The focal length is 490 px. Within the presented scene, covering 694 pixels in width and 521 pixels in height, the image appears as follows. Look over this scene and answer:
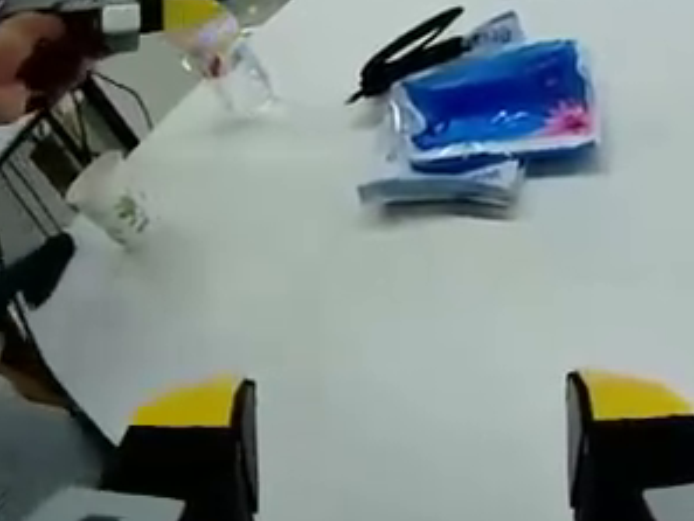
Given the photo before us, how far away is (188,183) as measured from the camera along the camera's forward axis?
500mm

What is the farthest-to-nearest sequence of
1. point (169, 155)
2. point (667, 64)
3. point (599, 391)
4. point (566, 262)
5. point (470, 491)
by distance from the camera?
point (169, 155)
point (667, 64)
point (566, 262)
point (470, 491)
point (599, 391)

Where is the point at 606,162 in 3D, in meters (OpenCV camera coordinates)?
(0.161, -0.057, 0.273)

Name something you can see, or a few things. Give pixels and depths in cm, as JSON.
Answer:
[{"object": "paper cup", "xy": [110, 197], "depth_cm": 43.5}]

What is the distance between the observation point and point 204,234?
0.42 m

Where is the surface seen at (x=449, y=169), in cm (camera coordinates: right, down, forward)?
(6.8, -6.0, 31.7)

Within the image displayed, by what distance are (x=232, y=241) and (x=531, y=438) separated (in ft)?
0.91

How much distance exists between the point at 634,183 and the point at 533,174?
67 mm

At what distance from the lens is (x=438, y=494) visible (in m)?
0.20

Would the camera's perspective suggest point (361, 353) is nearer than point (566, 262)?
No

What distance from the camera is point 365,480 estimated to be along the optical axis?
0.22m

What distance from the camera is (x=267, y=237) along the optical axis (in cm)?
37.8

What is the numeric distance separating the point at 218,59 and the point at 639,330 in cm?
45.2

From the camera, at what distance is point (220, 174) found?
480mm

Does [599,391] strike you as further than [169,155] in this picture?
No

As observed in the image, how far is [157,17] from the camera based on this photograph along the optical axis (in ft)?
1.12

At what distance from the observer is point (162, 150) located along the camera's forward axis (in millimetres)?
595

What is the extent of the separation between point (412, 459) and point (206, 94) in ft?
1.97
